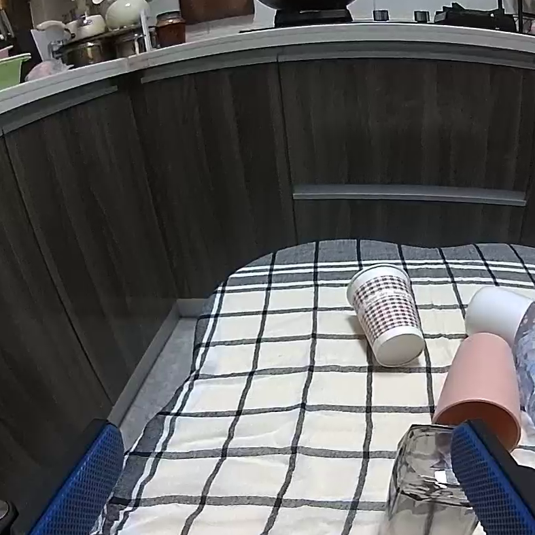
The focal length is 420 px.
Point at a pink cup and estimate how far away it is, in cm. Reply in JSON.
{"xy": [482, 381], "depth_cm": 29.8}
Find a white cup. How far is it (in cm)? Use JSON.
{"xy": [497, 310], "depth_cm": 38.5}
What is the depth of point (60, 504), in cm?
7.0
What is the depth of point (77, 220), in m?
0.77
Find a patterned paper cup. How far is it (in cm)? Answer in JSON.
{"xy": [380, 291], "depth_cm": 42.5}
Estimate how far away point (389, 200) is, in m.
0.98
